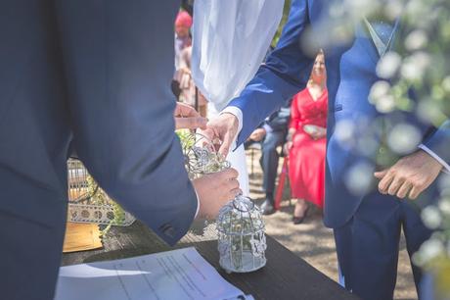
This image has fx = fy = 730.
**Question:** Give the depth of the black trousers near 271,159 relative to the camera. Round it.
**Answer:** roughly 16 feet

**Question:** Give me the depth of the red dress sleeve near 294,113. Round it.
**Answer:** roughly 15 feet

**Question:** What is the distance between the camera and the woman in red dress near 309,141? Round it.
**Answer:** roughly 15 feet

